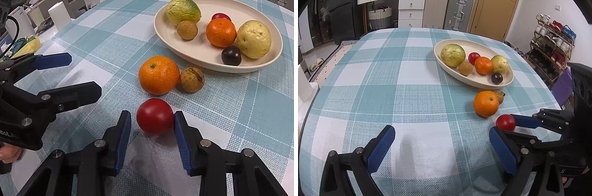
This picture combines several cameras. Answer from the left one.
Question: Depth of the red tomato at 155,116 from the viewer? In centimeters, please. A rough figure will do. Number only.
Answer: 11

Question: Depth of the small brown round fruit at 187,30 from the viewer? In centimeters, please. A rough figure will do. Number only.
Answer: 19

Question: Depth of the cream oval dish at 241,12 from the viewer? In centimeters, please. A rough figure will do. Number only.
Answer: 23

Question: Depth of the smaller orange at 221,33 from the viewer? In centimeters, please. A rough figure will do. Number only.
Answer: 17

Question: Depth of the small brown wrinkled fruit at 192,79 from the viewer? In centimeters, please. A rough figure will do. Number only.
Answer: 14

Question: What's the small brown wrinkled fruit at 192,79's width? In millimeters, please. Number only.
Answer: 26

